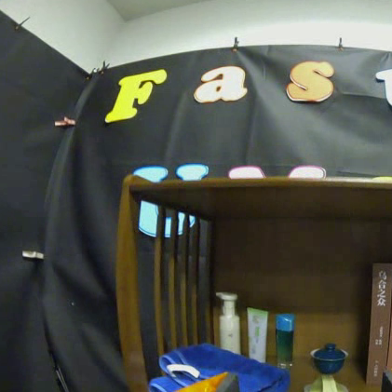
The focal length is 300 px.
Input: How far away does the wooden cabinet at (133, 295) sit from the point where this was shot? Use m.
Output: 0.415 m
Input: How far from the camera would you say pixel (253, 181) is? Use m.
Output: 0.370 m
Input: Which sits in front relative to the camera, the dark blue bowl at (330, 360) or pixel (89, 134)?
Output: The dark blue bowl at (330, 360)
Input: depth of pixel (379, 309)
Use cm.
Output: 40.7 cm
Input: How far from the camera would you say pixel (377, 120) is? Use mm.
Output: 996 mm
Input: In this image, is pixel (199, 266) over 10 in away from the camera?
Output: Yes
